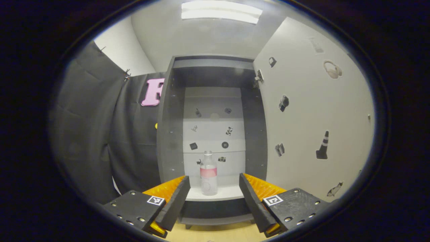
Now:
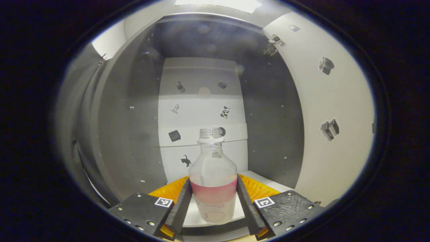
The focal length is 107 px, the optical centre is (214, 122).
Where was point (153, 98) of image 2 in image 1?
[179, 120]
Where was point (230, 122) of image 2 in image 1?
[233, 138]
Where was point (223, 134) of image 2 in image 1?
[226, 146]
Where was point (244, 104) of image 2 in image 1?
[244, 124]
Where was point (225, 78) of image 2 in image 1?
[231, 104]
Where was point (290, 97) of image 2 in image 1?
[264, 125]
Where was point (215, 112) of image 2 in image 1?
[222, 131]
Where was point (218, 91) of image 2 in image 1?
[224, 116]
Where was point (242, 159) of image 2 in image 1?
[240, 165]
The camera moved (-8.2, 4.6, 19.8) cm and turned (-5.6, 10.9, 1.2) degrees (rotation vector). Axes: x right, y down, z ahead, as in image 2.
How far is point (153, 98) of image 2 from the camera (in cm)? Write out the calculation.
Match in image 1: (179, 120)
Lens distortion: too large to triangulate
Depth ≈ 32.7 cm
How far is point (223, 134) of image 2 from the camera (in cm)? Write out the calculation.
Match in image 1: (226, 146)
Lens distortion: too large to triangulate
Depth ≈ 44.4 cm
